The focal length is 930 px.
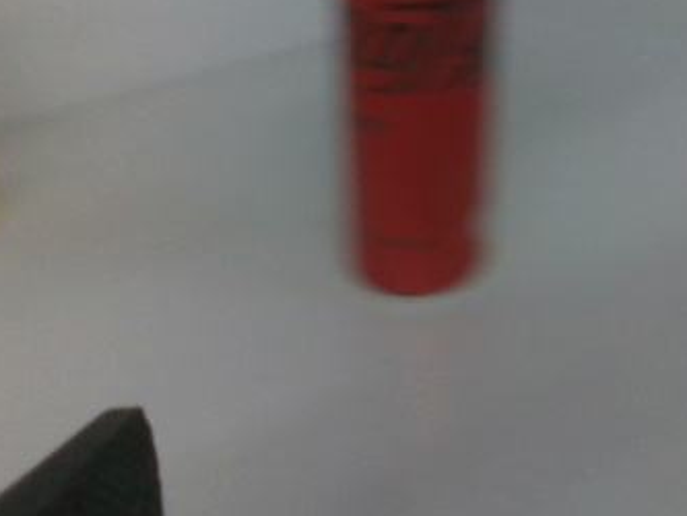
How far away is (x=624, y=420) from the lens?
1.022 ft

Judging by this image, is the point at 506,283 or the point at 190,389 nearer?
the point at 190,389

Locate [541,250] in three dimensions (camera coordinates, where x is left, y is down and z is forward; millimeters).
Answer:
(-88, -3, 409)

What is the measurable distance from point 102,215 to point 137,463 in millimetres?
365

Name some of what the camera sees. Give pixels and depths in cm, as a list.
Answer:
- red can (417, 75): 30.6 cm

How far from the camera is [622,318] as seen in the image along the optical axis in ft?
1.185

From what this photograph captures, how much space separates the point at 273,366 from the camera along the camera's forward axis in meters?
0.354

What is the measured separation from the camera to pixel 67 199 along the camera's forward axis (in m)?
0.482

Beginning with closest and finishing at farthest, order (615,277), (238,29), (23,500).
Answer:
(23,500) → (615,277) → (238,29)

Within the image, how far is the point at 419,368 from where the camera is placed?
0.345m

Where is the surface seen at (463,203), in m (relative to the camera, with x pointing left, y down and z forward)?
(-0.045, -0.020, 0.345)

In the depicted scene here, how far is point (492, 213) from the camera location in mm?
437

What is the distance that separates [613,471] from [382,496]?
0.073 meters

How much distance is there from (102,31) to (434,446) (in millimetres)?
344

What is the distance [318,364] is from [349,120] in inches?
3.60

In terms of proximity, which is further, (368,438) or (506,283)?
(506,283)

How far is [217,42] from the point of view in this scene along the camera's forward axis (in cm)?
57.8

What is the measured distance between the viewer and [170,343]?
14.65 inches
